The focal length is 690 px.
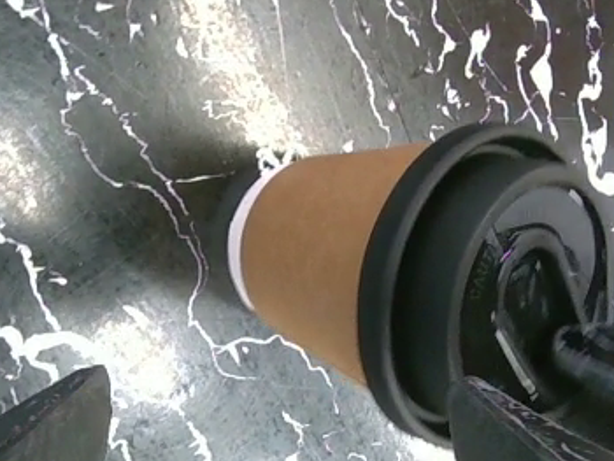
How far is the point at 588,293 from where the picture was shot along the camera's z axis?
0.616ft

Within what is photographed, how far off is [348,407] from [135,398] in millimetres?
98

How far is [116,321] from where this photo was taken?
0.712ft

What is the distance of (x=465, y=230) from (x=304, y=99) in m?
0.114

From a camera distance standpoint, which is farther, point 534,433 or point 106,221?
point 106,221

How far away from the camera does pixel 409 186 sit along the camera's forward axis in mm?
167

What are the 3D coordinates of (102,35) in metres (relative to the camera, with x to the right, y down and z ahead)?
(-0.060, -0.057, 0.205)

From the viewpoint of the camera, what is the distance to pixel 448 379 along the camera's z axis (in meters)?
0.160

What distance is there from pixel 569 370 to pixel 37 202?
6.12 inches

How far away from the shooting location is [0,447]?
9.2cm

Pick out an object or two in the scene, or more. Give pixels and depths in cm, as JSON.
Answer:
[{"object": "black lid", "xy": [483, 269], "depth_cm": 15.8}]

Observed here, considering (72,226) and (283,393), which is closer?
(72,226)

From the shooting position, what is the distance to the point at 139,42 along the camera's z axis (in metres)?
0.211

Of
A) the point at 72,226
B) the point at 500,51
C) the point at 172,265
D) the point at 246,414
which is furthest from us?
the point at 500,51

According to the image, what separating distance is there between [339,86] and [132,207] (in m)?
0.092

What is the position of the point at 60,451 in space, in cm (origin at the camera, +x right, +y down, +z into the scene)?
(-4.1, 3.7, 10.9)

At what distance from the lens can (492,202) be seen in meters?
0.155

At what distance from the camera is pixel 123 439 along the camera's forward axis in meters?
0.224
